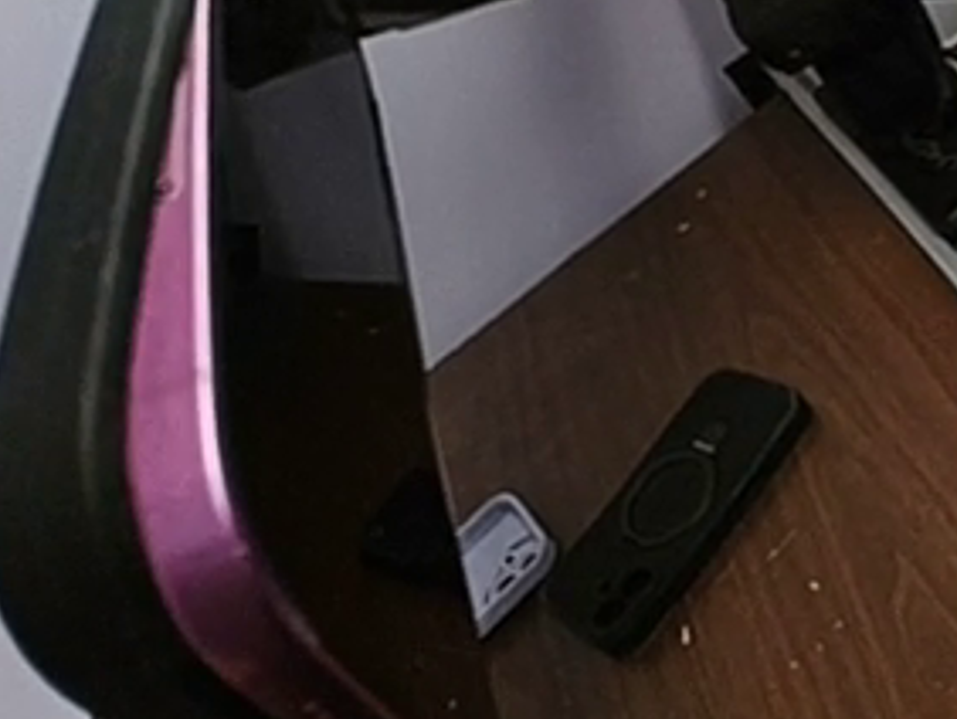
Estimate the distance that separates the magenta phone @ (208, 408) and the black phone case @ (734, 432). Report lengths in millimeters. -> 471 mm
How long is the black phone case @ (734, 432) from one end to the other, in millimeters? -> 148 mm
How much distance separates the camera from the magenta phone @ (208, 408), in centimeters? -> 7.3 cm
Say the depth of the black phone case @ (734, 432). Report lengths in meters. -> 0.531 m
